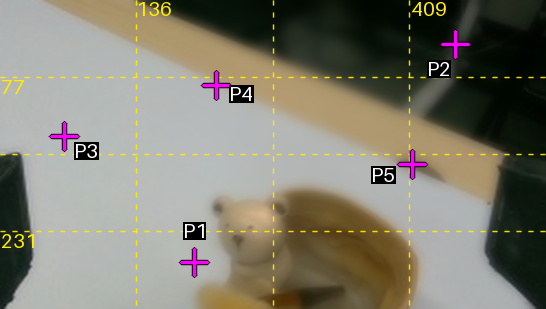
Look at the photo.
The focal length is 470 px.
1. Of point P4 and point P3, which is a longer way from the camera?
Point P4.
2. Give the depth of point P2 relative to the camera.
About 157.8 cm.
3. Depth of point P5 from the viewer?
About 40.8 cm.
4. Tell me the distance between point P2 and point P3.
About 146.9 cm.
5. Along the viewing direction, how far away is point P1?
About 28.6 cm.
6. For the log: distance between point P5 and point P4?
About 18.1 cm.
